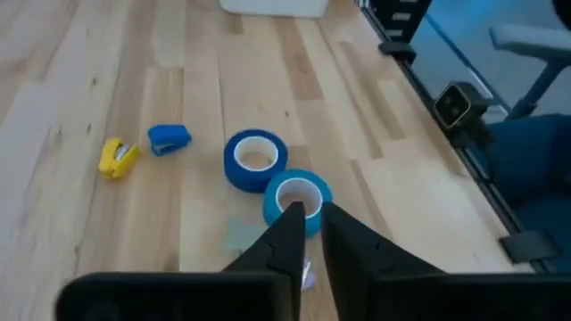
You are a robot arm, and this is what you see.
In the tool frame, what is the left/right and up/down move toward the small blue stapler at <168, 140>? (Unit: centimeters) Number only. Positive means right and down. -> (-13, 2)
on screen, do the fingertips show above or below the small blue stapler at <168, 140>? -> below
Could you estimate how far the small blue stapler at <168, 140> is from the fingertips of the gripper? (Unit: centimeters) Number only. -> 22
